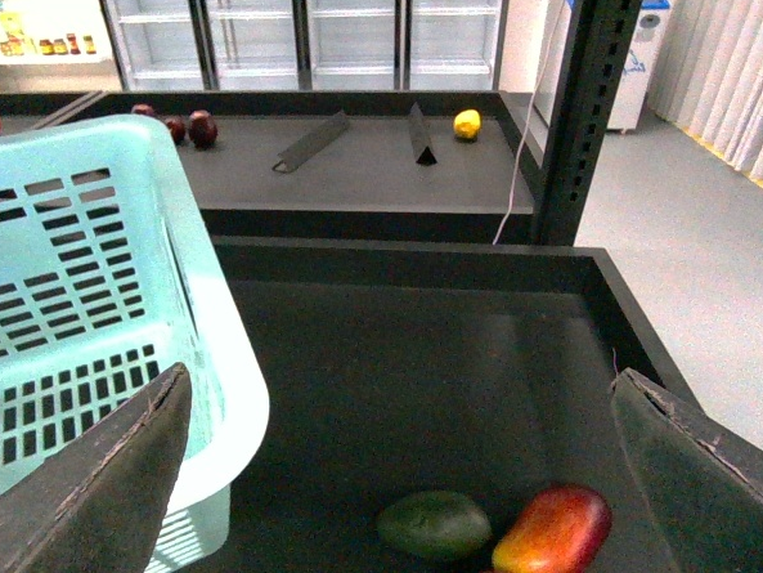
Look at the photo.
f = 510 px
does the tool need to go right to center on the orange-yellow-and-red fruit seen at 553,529 yep
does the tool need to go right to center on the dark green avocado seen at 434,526 yep
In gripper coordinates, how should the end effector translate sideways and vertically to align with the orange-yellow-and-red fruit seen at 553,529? right 15.6 centimetres; down 33.6 centimetres
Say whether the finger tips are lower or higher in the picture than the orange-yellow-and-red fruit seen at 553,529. higher
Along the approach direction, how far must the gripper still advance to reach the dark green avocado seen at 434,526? 19.8 centimetres
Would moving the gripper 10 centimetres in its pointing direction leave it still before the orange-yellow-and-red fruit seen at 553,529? yep
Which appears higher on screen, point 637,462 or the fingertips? the fingertips
